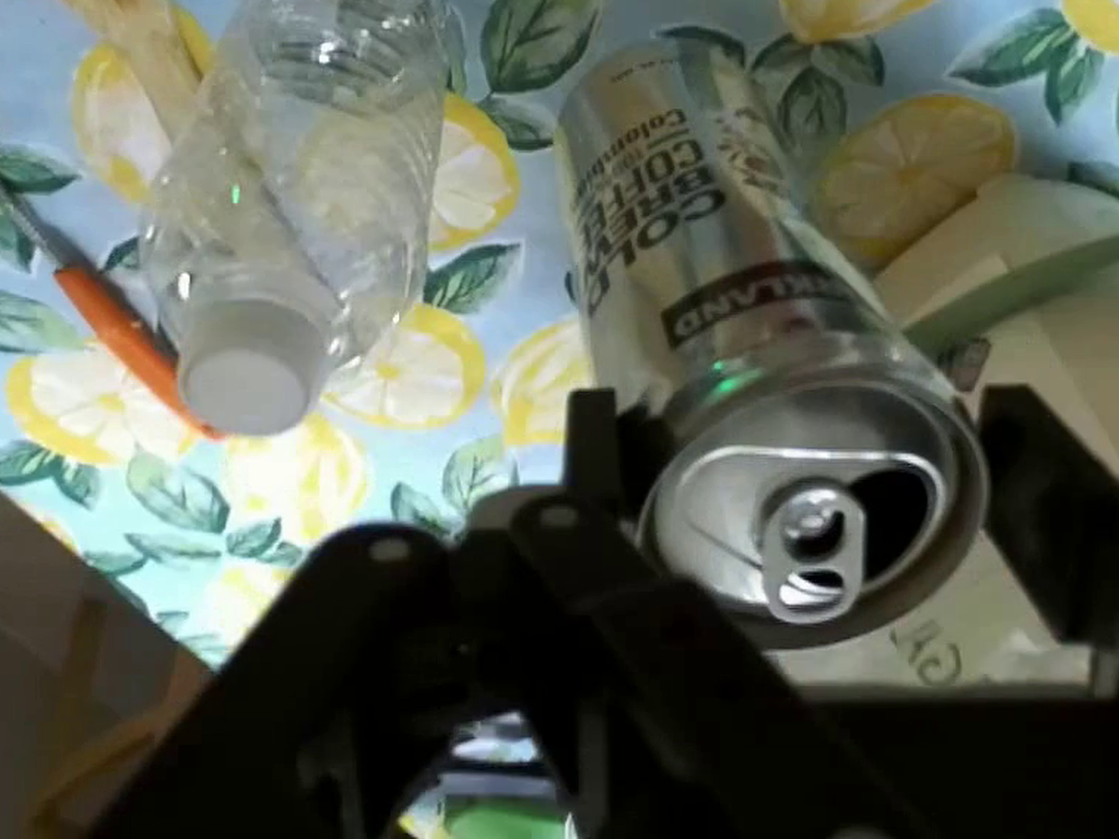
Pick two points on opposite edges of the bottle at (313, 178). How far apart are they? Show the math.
Physical size: about 6.1 cm
Edges: (166, 161), (431, 192)
Apparent size = sqrt((431 - 166)^2 + (192 - 161)^2) = 267 px
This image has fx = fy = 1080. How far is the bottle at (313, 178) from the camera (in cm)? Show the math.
Depth = focal length * physical size / apparent size = 1080 * 6.1 / 267 = 24.7 cm
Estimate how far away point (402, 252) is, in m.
0.247
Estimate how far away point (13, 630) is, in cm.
177.1
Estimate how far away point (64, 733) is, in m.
1.636
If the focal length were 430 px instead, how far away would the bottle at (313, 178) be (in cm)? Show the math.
Depth = focal length * physical size / apparent size = 430 * 6.1 / 267 = 9.8 cm
